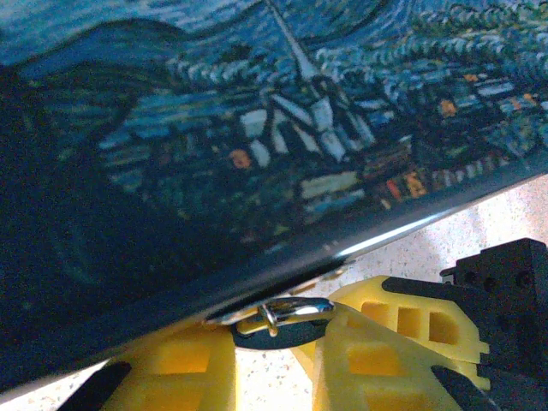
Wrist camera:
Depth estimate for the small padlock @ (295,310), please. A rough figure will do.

Maybe 0.08 m.

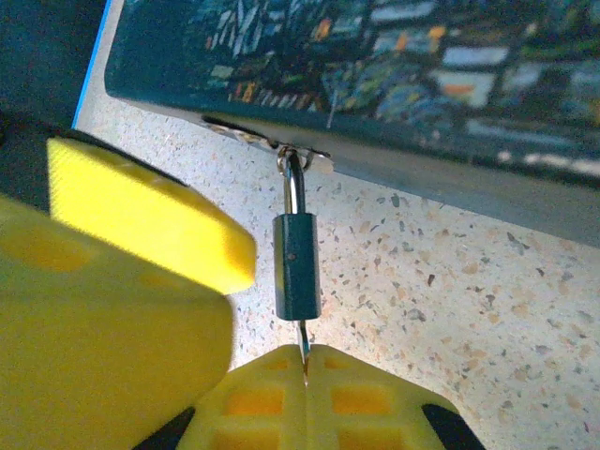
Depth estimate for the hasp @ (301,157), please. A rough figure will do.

Maybe 0.09 m.

